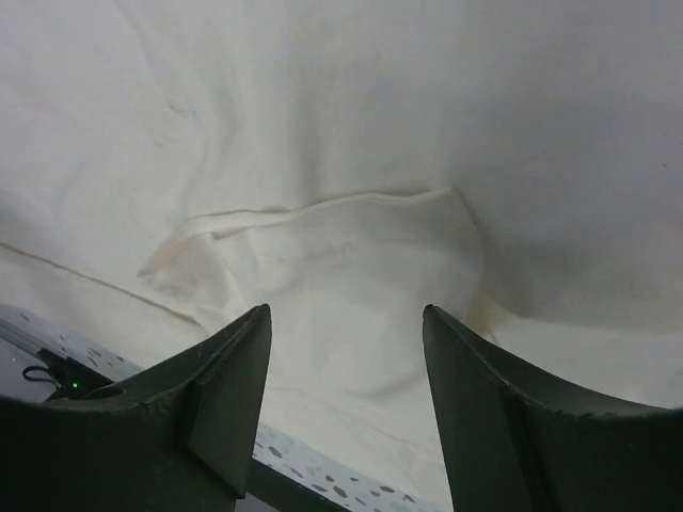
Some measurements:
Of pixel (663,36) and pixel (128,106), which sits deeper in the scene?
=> Pixel (128,106).
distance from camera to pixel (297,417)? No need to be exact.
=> It's about 0.32 metres away.
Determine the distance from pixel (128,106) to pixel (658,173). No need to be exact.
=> Roughly 0.21 metres in a straight line.
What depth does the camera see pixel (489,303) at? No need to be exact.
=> Approximately 0.16 metres.
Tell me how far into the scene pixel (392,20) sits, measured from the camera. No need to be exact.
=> Roughly 0.12 metres from the viewpoint.
